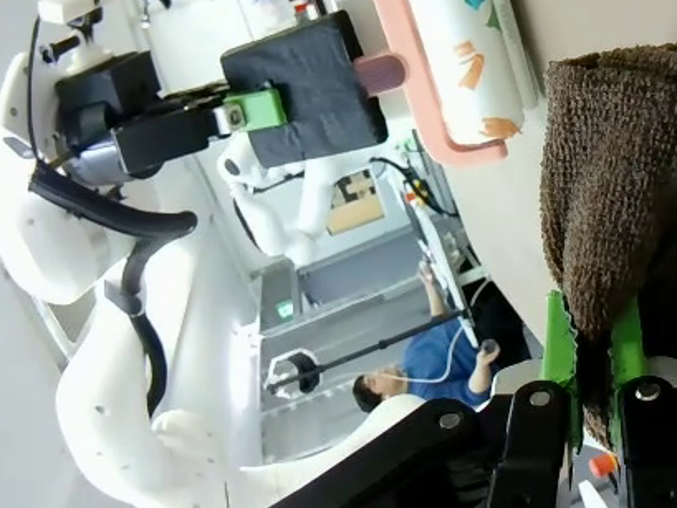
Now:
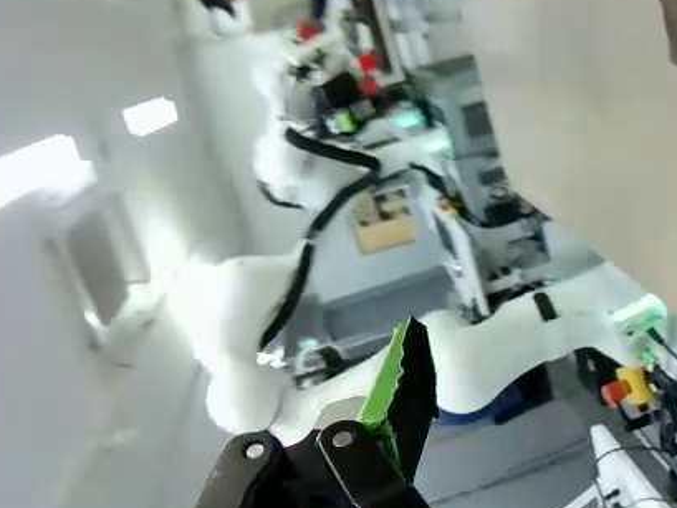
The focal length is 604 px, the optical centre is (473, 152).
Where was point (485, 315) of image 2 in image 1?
[461, 309]
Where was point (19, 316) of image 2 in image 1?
out of view
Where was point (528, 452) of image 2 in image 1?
hidden
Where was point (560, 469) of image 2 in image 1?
hidden
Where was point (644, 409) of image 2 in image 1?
hidden
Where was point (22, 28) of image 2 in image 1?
out of view
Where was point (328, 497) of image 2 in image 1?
on the gripper
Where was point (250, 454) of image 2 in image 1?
on the gripper
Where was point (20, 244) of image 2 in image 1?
out of view
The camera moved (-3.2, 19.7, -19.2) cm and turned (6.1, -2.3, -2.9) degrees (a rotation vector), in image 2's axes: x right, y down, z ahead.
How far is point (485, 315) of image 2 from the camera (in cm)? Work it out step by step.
Same point in image 1: (461, 309)
Lens distortion: small
Without the rotation = (461, 309) rotated by (-6.1, 2.3, 2.9) degrees = (475, 380)
Parallax in y = 380 - 315 = 65 px
Pixels from centre = 380 - 152 = 228 px
Depth = (focal length * move down - pixels from centre * move ahead) / parallax = (604 * 19.7 - 228 * (-19.2)) / 65 = (11898.8 - (-4377.6)) / 65 = 16276.4 / 65 = 250.4 cm
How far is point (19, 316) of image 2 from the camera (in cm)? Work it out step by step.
Same point in image 1: out of view, so can't triangulate
Estimated depth ~ 183.4 cm
